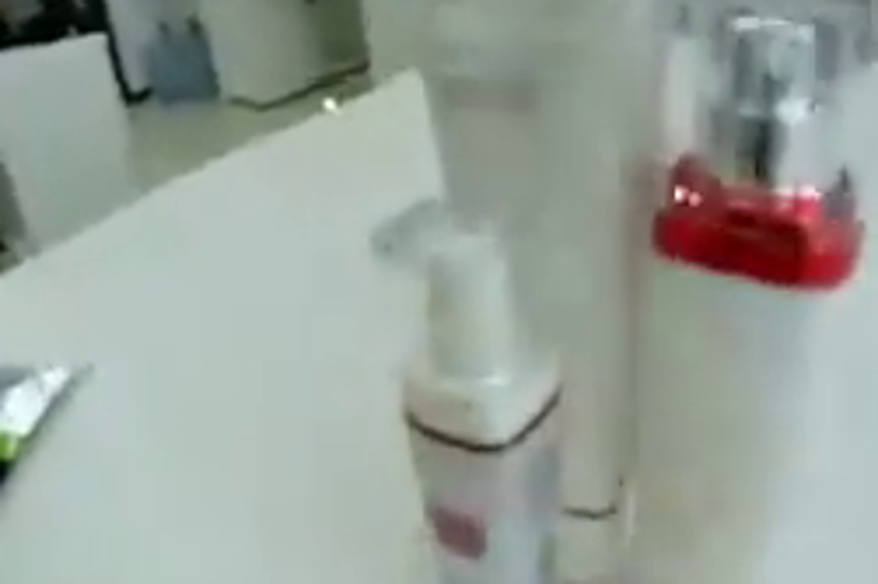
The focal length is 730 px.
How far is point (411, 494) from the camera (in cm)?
26.1
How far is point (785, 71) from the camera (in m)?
0.103
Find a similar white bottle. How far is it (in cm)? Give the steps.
Position in the image: (480, 386)
Opposite edges: (409, 436), (556, 440)
Span in the image = sqrt((556 - 409)**2 + (440 - 436)**2) = 147 px
Actual span ~ 3.1 cm
Depth = focal length * actual span / span in the image = 730 * 3.1 / 147 = 15.4 cm
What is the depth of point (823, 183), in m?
0.110
